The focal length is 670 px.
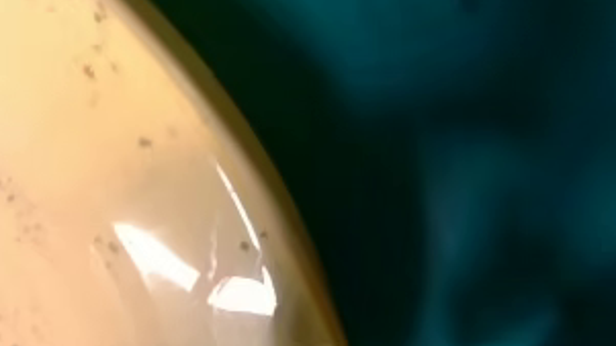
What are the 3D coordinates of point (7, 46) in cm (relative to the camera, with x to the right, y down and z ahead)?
(-3.9, -1.6, 8.8)

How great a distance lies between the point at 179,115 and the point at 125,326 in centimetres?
3.6

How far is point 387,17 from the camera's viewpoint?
0.268 feet

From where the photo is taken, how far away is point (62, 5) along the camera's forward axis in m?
0.084

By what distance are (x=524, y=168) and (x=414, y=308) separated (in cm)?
3.0

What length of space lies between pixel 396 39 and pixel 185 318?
1.98 inches

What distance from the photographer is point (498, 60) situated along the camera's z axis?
0.080 meters

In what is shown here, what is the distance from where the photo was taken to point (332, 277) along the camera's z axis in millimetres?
102

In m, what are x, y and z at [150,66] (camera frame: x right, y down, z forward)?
(-0.020, -0.013, 0.085)

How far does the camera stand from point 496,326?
10.1 cm

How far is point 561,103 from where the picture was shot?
8.1 cm

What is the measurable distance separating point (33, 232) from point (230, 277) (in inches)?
1.18

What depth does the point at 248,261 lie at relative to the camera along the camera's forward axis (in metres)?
0.093

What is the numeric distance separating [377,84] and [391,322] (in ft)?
0.133

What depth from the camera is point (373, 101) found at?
0.088m

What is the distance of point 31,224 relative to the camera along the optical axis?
0.098m

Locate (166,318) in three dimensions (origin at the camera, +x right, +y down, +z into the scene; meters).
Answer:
(-0.021, 0.022, 0.099)
